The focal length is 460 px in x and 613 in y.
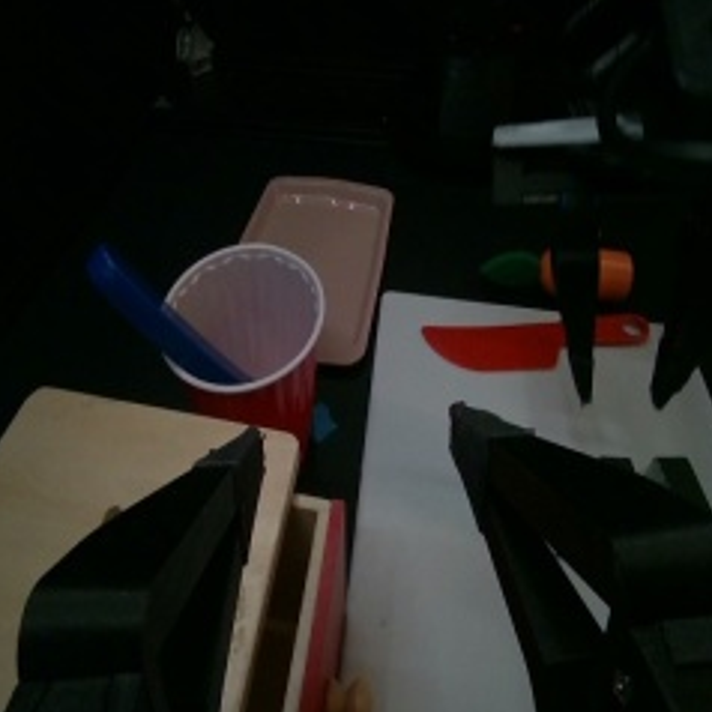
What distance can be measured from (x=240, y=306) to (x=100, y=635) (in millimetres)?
235

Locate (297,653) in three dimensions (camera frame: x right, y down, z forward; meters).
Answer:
(-0.021, 0.081, 0.166)

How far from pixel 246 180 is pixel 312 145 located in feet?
0.29

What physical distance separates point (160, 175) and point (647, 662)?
545mm

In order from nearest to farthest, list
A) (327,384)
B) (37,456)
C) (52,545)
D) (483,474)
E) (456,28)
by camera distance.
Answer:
(483,474), (52,545), (37,456), (327,384), (456,28)

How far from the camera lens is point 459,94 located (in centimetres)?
47.2

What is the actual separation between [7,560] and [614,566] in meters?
0.20

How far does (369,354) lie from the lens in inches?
14.42

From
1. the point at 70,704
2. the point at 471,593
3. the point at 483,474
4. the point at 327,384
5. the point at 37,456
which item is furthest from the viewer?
the point at 327,384

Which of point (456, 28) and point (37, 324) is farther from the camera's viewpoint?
point (456, 28)

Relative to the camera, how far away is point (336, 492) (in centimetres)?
30.2

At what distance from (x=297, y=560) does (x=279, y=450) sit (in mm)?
45

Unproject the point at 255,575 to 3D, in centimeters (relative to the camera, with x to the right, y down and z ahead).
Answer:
(-3.8, 6.2, 17.3)

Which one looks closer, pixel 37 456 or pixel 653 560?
pixel 653 560

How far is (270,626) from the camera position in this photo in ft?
0.81

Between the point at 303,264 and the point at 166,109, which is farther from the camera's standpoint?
the point at 166,109

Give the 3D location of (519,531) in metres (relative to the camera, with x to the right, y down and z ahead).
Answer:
(0.042, 0.034, 0.118)

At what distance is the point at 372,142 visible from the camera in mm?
532

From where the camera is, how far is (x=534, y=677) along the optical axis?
104mm

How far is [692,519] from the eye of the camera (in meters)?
0.08

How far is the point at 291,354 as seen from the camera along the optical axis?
0.30 meters

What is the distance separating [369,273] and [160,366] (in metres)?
0.18

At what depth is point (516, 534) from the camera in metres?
0.12
